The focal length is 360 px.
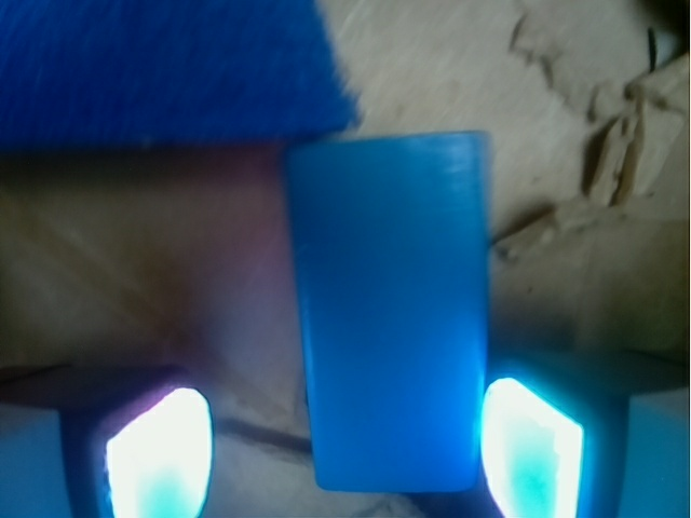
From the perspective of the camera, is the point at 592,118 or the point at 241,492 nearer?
the point at 592,118

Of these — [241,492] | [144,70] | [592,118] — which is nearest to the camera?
[144,70]

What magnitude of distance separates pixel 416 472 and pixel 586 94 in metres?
0.076

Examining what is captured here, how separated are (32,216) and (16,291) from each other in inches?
0.67

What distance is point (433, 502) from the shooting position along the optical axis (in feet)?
0.269

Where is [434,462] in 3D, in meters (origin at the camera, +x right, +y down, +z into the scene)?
(0.020, 0.036, 0.064)

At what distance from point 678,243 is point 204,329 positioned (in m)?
0.103

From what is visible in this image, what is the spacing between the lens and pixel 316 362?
6.1 cm

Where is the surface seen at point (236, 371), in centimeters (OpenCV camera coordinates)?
(-2.0, 2.3, 7.6)

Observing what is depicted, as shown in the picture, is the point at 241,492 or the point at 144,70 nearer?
the point at 144,70

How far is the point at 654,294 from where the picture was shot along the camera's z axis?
0.073 metres

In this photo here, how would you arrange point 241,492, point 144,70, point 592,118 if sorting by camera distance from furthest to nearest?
point 241,492, point 592,118, point 144,70

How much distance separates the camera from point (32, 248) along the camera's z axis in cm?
6.6

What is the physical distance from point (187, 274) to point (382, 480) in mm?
54

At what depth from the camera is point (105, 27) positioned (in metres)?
0.037

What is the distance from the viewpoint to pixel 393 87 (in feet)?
0.194

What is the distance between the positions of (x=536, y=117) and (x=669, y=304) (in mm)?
56

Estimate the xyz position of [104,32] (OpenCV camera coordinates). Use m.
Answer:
(-0.026, -0.026, 0.037)

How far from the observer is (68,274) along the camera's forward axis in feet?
0.221

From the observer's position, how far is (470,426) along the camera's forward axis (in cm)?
6.2

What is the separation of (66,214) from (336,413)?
2.46 inches

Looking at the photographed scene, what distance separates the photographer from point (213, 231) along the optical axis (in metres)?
0.067
